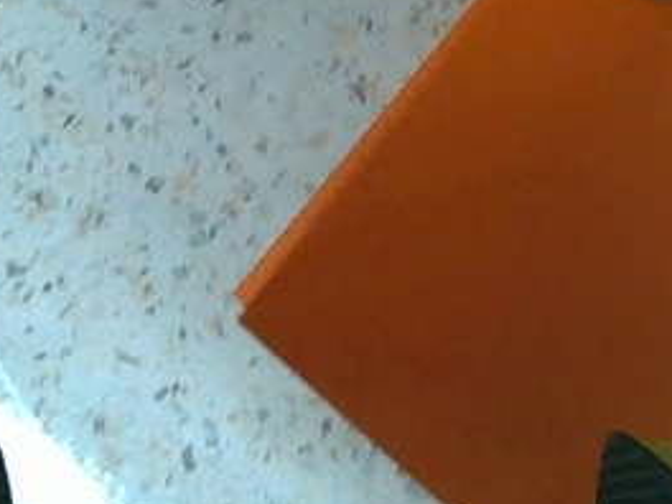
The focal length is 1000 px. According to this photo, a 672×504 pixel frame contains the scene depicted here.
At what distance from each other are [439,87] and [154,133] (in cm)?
6.4

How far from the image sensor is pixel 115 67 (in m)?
0.177

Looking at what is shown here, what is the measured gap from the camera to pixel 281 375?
17.2cm

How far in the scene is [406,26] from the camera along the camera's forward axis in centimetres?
16.9

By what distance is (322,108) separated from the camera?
0.171 m

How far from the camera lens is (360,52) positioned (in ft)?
0.559

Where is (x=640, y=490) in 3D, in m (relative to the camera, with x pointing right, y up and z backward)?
(0.025, -0.020, -0.088)

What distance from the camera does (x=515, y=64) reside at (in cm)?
13.4

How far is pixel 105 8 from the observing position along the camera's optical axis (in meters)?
0.178

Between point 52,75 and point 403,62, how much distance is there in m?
0.065

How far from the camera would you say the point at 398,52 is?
0.556 feet

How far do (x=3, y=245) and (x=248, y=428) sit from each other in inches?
2.18

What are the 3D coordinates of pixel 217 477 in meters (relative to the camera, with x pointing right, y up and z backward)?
(-0.020, -0.038, -0.174)

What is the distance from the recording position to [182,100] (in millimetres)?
175

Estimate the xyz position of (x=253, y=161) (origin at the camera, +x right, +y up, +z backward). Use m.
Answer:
(-0.014, 0.016, -0.173)
